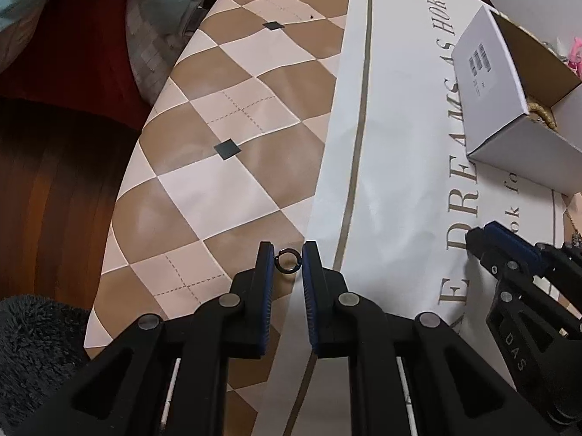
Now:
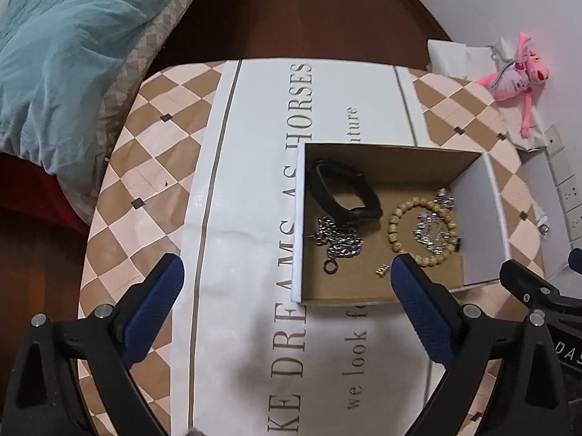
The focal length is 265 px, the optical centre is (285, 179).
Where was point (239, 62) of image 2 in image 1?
out of view
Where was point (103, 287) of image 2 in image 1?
[197, 113]
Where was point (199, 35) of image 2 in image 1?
out of view
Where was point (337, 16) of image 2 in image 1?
out of view
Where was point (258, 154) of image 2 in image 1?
[411, 21]
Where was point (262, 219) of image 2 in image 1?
[427, 71]
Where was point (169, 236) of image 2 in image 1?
[321, 60]
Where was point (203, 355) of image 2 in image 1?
[366, 214]
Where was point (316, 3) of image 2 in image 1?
out of view
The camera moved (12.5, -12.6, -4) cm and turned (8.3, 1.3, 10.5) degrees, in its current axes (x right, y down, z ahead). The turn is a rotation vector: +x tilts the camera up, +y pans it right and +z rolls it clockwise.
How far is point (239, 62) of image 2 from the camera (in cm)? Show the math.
Same point in image 1: out of view, so can't triangulate
Estimated depth ≈ 35.2 cm
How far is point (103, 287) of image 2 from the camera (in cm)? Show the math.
Same point in image 1: (197, 113)
Lens distortion: too large to triangulate
Estimated depth ≈ 21.8 cm
